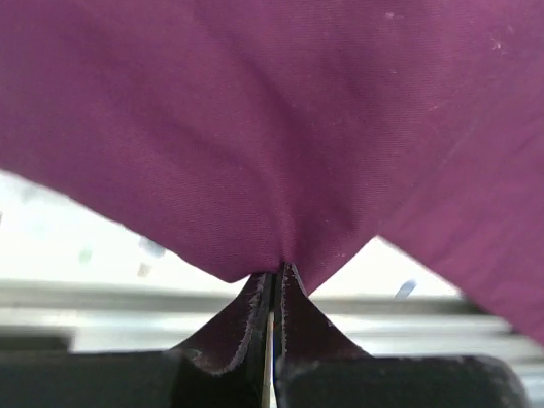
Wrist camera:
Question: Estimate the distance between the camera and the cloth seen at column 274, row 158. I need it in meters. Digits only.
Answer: 0.175

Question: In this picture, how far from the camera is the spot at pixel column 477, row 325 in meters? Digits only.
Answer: 0.293

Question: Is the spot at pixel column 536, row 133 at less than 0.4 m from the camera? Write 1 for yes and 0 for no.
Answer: 1

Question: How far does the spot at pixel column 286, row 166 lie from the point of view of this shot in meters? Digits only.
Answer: 0.177

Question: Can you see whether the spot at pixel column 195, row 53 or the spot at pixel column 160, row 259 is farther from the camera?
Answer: spot at pixel column 160, row 259

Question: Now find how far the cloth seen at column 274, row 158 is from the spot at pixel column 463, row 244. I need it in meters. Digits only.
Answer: 0.154

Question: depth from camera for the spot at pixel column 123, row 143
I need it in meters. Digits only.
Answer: 0.165

